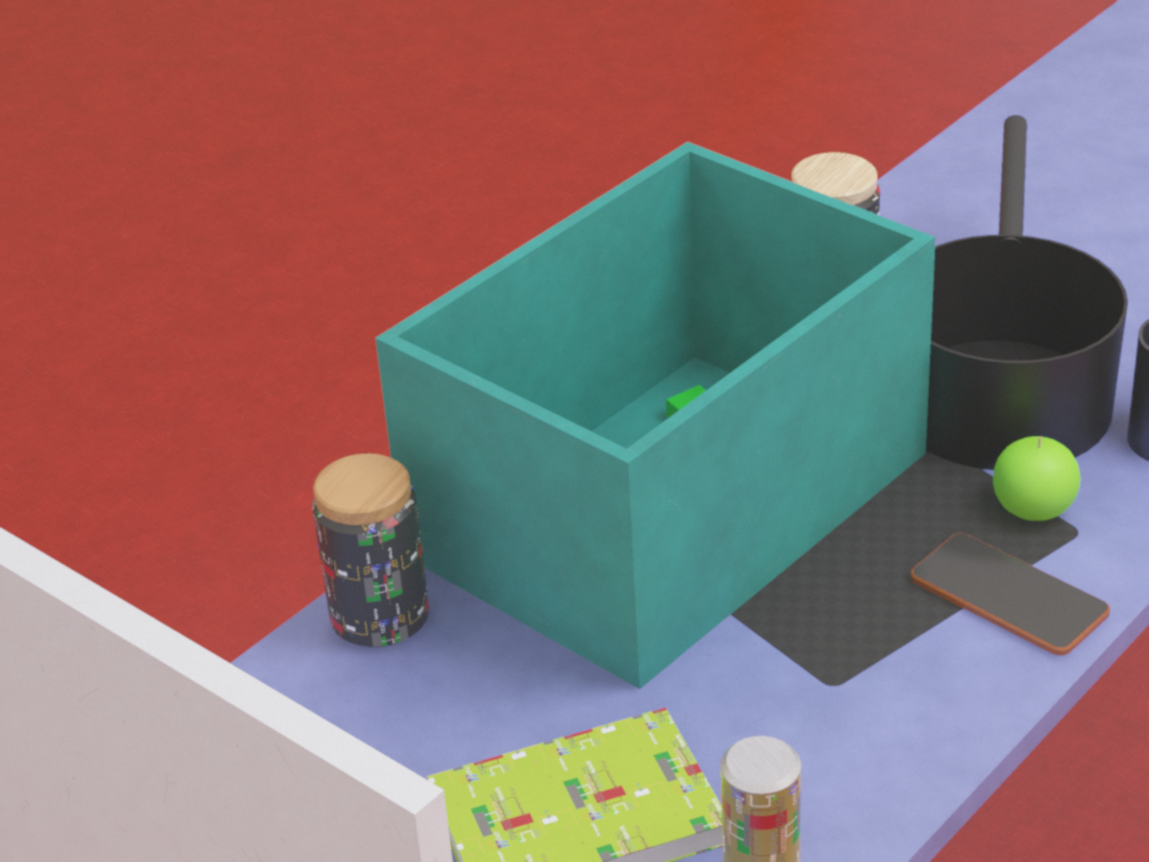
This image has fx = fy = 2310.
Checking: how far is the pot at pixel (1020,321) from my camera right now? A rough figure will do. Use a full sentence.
From where the picture was taken, the pot at pixel (1020,321) is about 7 feet away.
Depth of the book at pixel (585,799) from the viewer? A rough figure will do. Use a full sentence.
The book at pixel (585,799) appears at a camera distance of 5 feet.
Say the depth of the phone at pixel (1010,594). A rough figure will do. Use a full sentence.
The z-distance from the camera to the phone at pixel (1010,594) is 6 feet.
